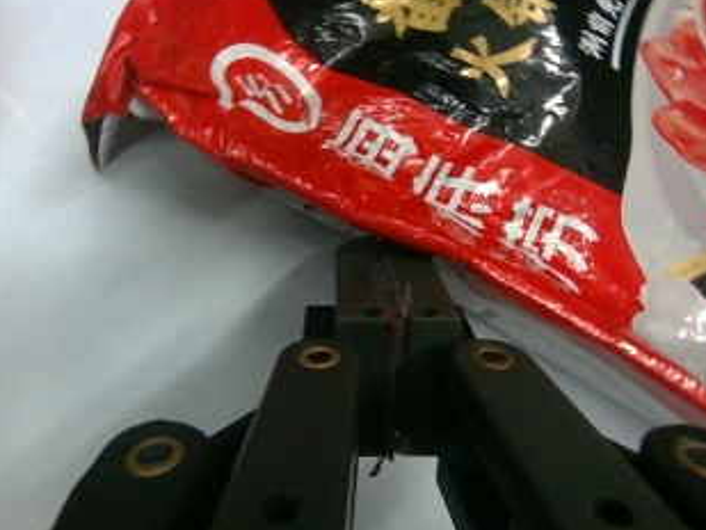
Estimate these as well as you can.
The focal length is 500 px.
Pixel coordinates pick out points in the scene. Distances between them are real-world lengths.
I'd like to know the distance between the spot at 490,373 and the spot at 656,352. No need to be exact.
Straight line: 5 cm.
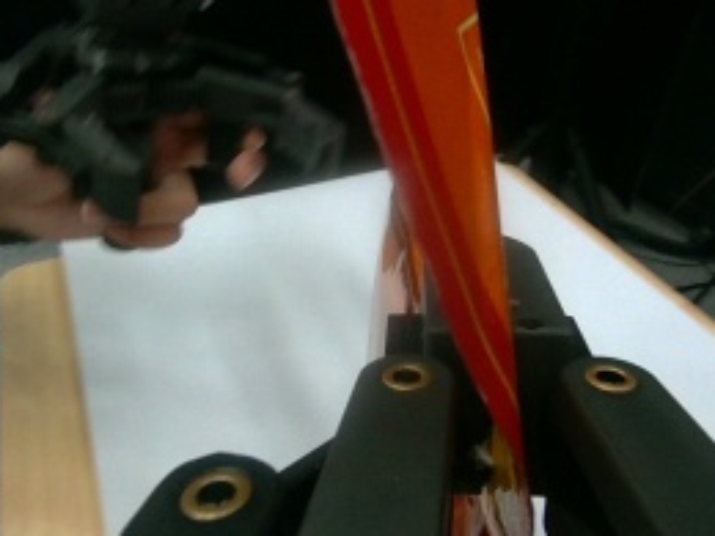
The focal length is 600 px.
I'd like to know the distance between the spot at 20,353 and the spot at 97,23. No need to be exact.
Straight line: 35 cm.
